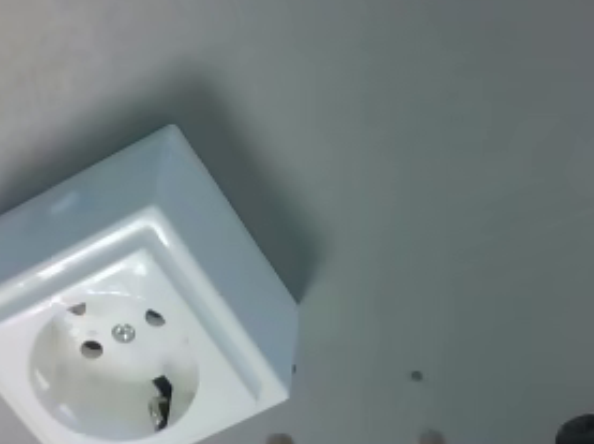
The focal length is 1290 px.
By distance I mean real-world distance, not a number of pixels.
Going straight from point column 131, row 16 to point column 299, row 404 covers 11.6 cm.
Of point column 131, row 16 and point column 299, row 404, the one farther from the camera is point column 299, row 404.
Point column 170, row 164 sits 31.4 cm from the camera.
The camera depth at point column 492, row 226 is 34.1 cm.
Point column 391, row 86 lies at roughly 32.4 cm from the camera.
